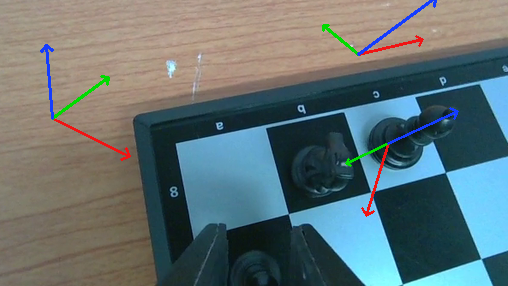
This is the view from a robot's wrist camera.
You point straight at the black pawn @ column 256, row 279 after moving 0.1 cm left and 1.2 cm down.
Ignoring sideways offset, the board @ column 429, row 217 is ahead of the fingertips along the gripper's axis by 2.4 cm.
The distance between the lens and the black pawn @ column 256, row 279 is 9.9 cm.
